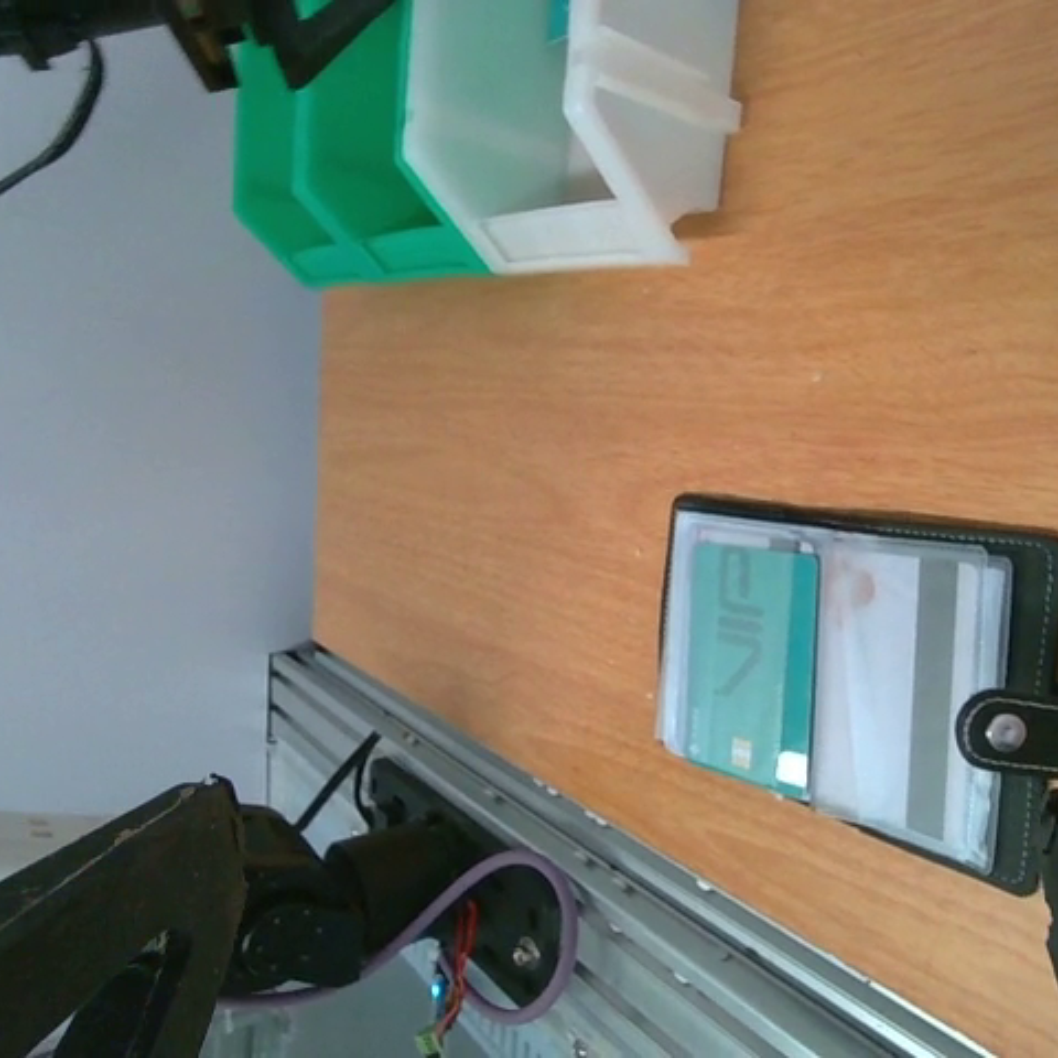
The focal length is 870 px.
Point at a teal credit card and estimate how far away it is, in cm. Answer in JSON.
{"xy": [754, 596], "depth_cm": 30.8}
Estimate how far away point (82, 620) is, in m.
0.632
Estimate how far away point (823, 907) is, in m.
0.304
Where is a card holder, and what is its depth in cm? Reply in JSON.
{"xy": [1028, 728], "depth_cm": 21.7}
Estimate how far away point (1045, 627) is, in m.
0.238
